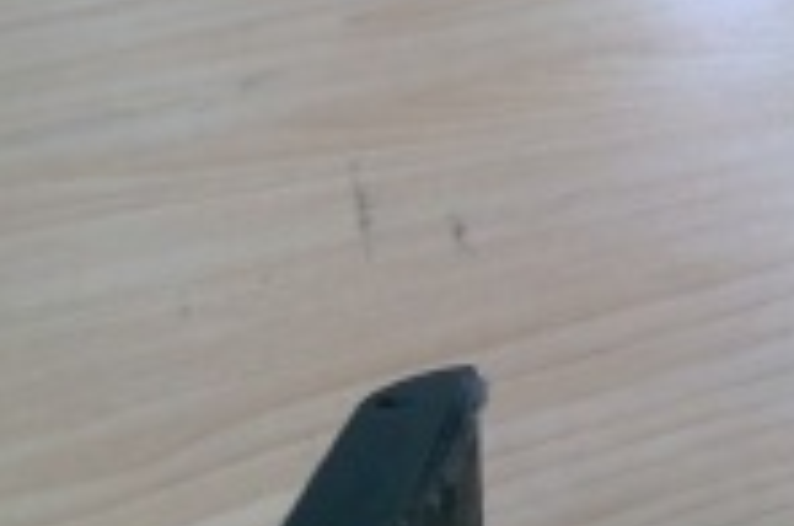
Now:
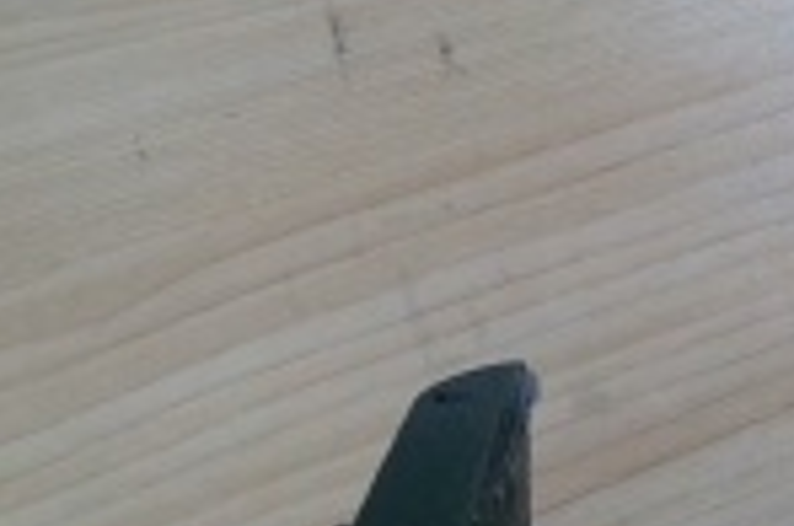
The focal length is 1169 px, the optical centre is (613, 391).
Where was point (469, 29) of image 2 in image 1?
[480, 212]
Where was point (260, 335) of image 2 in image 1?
[285, 487]
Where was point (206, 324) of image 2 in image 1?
[237, 474]
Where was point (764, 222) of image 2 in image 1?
[732, 409]
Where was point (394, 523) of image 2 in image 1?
on the gripper
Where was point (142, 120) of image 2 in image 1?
[185, 279]
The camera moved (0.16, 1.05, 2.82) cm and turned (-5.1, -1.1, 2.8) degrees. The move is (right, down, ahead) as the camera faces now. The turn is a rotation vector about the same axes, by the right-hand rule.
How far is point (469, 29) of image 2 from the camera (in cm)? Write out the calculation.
In image 1: (480, 212)
Lens distortion: small
With the camera's turn undone = (480, 212) rotated by (5.1, 1.1, -2.8) degrees = (489, 111)
Parallax in y = 111 - 29 = 82 px
Pixels from centre = 111 - 391 = -280 px
Depth = (focal length * move down - pixels from centre * move ahead) / parallax = (1169 * 1.05 - (-280) * 2.82) / 82 = (1227.45 - (-789.6)) / 82 = 2017.05 / 82 = 24.6 cm
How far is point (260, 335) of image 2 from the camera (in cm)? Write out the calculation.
In image 1: (285, 487)
Lens distortion: small
With the camera's turn undone = (285, 487) rotated by (5.1, 1.1, -2.8) degrees = (313, 398)
Parallax in y = 398 - 335 = 63 px
Pixels from centre = 398 - 391 = 7 px
Depth = (focal length * move down - pixels from centre * move ahead) / parallax = (1169 * 1.05 - 7 * 2.82) / 63 = (1227.45 - 19.74) / 63 = 1207.71 / 63 = 19.2 cm
